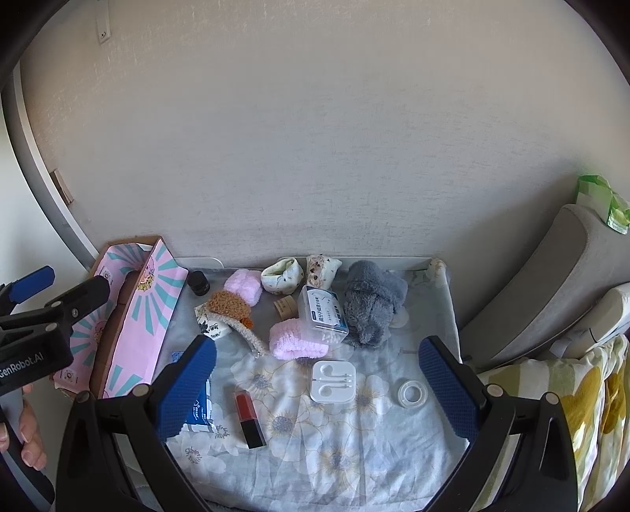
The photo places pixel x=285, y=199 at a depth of 29.0 cm.
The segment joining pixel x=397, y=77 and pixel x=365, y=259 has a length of 25.1 cm.
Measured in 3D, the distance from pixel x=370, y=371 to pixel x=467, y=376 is 24.3 cm.
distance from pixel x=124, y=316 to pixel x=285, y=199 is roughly 27.5 cm
